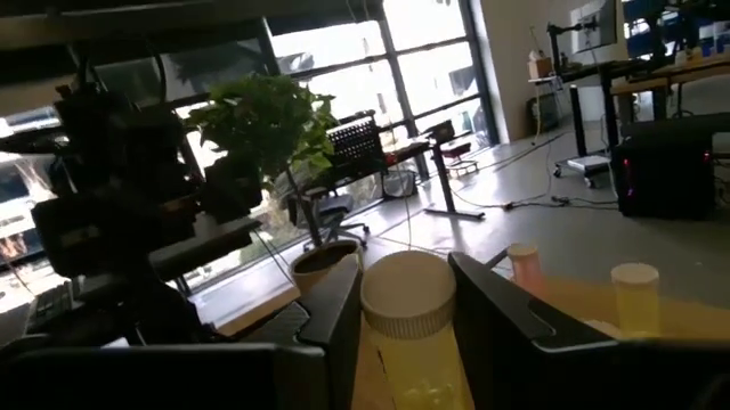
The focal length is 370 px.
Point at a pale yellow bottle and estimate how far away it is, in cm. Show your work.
Location: (408, 283)
Edge pixels: (372, 338), (451, 328)
Size in the image = √((451 - 372)² + (338 - 328)²) = 80 px
Actual size ≈ 2.0 cm
Distance = focal length · actual size / size in the image = 370 · 2.0 / 80 = 9.2 cm
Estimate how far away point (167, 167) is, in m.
0.36
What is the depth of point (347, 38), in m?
4.17
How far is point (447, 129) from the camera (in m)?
2.93
